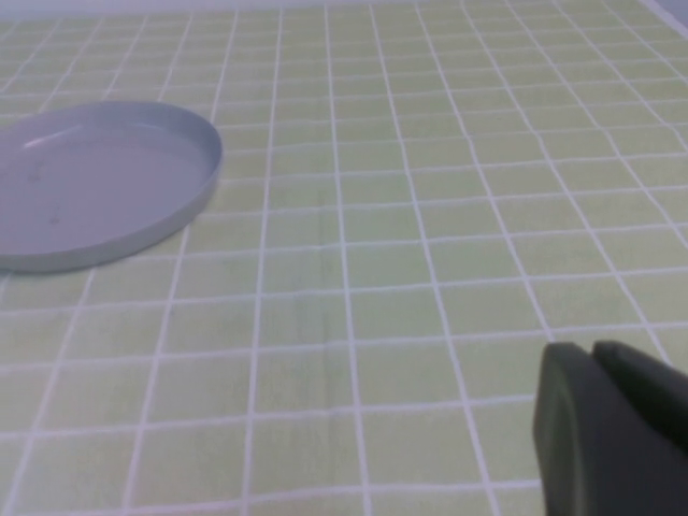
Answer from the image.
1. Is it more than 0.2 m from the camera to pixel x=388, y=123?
yes
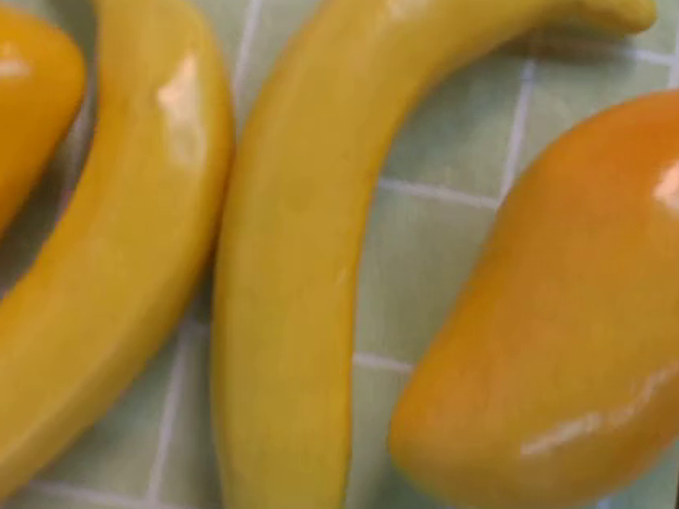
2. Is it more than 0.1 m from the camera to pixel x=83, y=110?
yes
